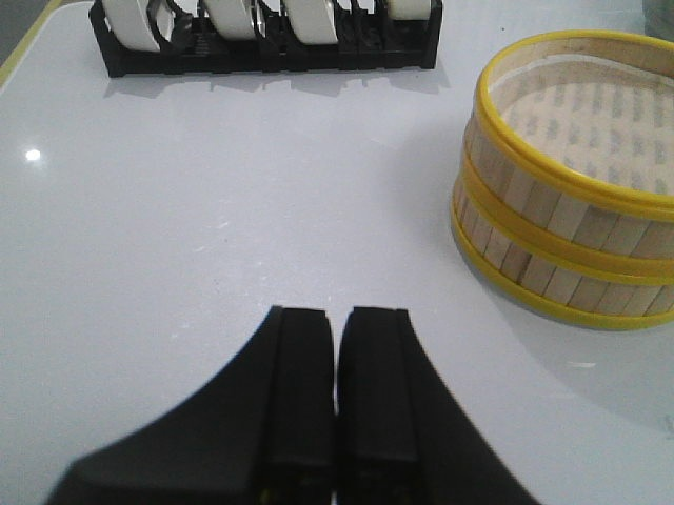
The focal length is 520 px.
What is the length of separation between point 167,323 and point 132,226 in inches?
4.56

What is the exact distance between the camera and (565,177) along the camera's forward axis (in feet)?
1.057

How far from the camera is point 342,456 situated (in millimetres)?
77

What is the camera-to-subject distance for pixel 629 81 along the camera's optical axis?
1.492 feet

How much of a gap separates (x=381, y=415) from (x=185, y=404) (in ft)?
0.098

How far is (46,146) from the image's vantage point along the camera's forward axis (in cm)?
54.2

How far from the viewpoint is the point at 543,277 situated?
381 millimetres

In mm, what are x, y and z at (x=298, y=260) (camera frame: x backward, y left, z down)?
(-438, 33, 27)

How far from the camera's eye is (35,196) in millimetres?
491

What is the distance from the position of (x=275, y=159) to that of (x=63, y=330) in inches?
9.79

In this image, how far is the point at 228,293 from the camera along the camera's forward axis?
1.358ft

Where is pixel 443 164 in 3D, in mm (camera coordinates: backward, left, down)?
(-528, -108, -66)

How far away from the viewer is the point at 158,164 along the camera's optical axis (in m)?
0.523

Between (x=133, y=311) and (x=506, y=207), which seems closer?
(x=506, y=207)

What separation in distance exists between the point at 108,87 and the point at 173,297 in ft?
1.106

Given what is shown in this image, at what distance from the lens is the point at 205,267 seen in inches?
16.99

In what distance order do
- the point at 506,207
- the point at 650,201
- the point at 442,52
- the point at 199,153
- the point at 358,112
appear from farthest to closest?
1. the point at 442,52
2. the point at 358,112
3. the point at 199,153
4. the point at 506,207
5. the point at 650,201

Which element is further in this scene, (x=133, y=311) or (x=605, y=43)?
(x=605, y=43)

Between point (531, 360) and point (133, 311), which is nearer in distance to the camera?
point (531, 360)

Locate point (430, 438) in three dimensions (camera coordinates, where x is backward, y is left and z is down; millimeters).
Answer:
(-76, -14, 31)

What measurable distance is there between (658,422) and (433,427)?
0.345 meters

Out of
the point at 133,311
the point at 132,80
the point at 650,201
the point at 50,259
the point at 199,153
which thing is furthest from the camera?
the point at 132,80

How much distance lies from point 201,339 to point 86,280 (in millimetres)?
116
